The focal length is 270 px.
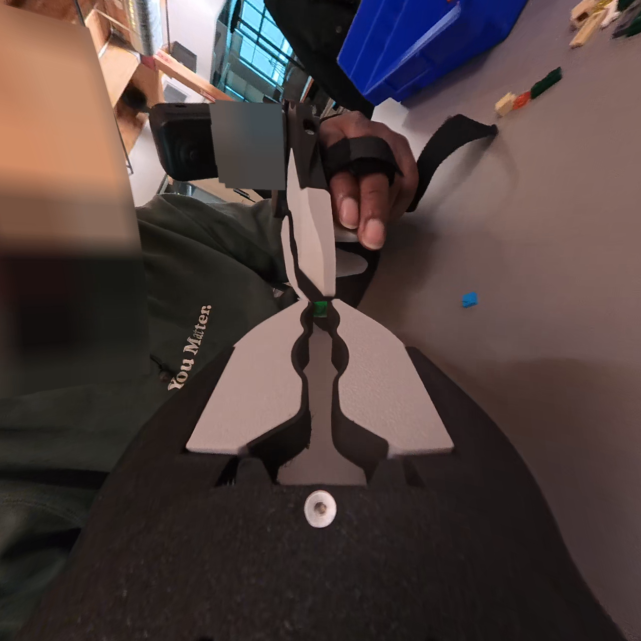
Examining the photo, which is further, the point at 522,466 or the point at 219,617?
the point at 522,466

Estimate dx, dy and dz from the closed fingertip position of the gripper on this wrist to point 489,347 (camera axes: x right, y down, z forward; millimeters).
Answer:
(95, 24, 7)

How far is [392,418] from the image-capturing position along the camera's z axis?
0.232 feet

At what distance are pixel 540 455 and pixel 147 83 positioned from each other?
6.445 metres

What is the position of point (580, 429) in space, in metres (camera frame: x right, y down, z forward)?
(0.104, 0.044, 0.108)

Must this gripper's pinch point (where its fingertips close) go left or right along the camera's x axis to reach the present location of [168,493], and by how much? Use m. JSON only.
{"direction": "left", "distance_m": 0.031}

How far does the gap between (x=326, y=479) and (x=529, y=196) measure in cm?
25.9

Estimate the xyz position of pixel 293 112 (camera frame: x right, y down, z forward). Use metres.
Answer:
(-0.015, -0.119, 0.154)

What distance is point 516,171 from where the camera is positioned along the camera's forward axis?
176mm

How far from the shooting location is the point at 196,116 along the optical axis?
17.2 centimetres

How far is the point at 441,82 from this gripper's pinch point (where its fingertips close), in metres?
0.335

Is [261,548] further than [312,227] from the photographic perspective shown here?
No

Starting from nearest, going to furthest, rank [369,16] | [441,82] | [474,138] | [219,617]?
[219,617]
[474,138]
[441,82]
[369,16]

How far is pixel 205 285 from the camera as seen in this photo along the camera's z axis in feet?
1.205

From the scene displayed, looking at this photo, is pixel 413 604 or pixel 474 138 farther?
pixel 474 138

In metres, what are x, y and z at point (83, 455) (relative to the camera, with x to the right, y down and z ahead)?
(-0.229, 0.131, 0.261)

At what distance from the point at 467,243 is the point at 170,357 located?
0.327 metres

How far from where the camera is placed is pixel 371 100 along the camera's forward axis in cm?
38.2

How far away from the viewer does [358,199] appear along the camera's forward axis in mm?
151

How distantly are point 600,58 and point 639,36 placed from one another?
1.5 cm

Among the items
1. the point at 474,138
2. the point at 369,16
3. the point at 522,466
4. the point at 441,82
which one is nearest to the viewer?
the point at 522,466

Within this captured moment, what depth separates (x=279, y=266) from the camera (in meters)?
0.446

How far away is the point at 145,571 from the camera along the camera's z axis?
0.138ft

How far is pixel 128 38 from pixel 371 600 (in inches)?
242.21

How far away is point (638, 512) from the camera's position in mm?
89

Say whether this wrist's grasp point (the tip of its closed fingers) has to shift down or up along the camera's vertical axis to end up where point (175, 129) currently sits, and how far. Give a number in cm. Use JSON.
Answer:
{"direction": "up", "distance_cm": 11.1}

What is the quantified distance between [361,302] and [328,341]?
0.066 meters
